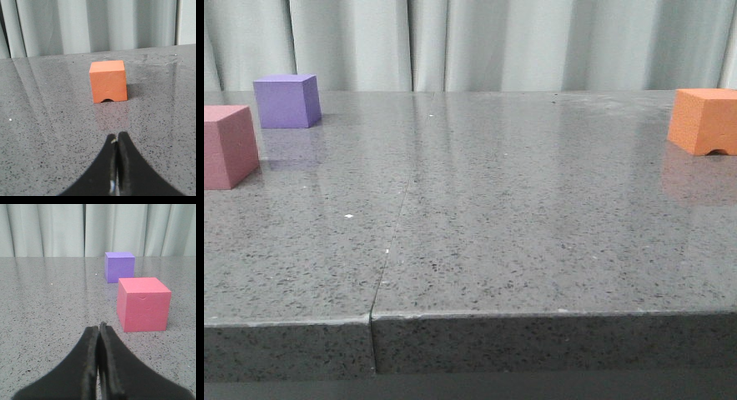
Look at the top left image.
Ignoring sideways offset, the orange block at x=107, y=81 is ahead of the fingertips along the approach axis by 23.7 cm.
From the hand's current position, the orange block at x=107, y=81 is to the left.
